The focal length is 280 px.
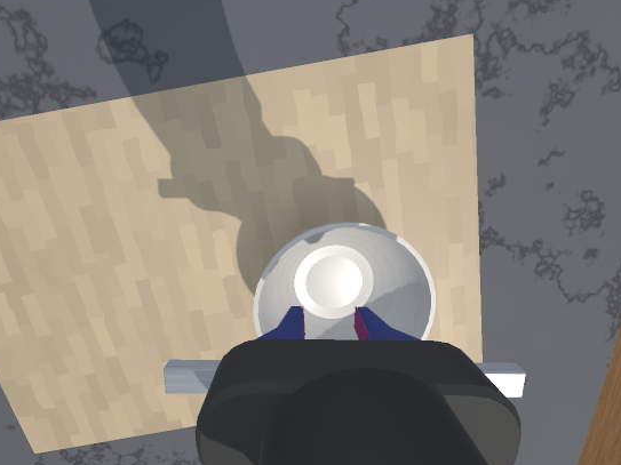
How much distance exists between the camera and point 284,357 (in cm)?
8.9

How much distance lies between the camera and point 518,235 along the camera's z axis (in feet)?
0.750

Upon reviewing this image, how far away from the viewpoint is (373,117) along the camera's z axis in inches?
7.65

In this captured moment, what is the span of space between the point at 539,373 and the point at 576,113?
0.218 metres

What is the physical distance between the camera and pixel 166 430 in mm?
247

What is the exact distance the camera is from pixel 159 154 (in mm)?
187

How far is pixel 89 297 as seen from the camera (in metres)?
0.209

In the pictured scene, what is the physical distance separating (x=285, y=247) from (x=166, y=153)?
0.110 meters

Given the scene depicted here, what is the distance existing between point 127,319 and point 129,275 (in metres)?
0.038

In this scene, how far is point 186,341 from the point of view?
22.6 cm

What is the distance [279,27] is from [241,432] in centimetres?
21.2

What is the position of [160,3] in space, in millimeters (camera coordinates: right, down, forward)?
(-96, -145, 164)

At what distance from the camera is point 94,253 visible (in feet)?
0.657

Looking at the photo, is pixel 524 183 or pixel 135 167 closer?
pixel 135 167

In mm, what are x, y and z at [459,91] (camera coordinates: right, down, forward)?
(101, -98, 196)

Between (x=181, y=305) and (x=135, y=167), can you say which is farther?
(x=181, y=305)

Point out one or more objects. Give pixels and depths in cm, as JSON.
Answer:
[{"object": "bowl", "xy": [347, 282], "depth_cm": 22.1}]
